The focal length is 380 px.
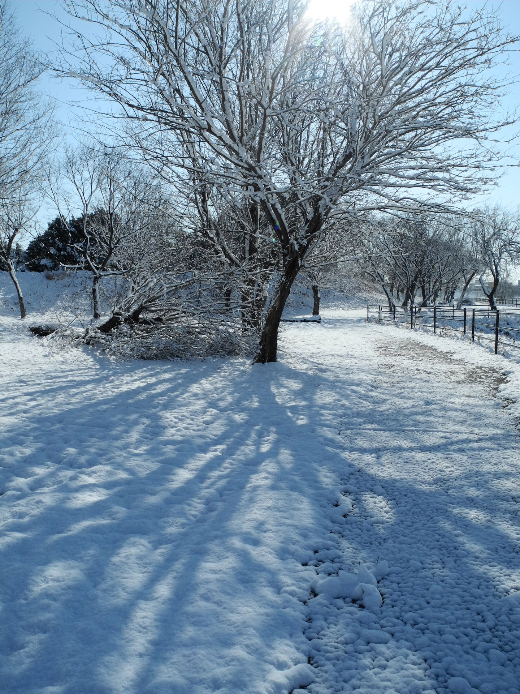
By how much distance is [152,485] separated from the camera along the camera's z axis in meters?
3.77

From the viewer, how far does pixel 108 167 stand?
15.8 m

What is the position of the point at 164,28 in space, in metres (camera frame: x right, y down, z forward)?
(-1.51, -5.03, 6.01)

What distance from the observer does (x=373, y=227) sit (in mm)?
9586

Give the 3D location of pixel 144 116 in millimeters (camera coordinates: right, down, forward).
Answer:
(-2103, -4210, 6961)

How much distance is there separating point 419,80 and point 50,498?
376 inches

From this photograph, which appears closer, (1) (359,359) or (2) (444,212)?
(2) (444,212)

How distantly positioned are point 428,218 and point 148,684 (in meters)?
9.58

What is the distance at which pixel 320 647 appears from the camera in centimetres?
214

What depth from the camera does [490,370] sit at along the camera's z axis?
8.83m

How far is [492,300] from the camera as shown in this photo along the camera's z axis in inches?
1336

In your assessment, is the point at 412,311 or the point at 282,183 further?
the point at 412,311

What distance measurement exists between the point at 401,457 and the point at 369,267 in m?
9.55

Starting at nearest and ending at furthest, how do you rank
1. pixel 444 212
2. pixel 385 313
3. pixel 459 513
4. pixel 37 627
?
pixel 37 627 → pixel 459 513 → pixel 444 212 → pixel 385 313

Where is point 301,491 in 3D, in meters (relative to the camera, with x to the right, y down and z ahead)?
(0.41, 1.44, 3.78)

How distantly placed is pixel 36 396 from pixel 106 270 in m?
12.4

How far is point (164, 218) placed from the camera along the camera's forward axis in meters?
14.3

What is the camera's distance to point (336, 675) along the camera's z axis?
1980 mm

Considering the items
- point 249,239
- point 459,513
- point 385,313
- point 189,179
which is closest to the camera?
point 459,513

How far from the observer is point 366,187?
27.9 ft

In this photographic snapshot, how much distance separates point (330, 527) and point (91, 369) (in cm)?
659

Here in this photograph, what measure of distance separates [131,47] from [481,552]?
8596 mm
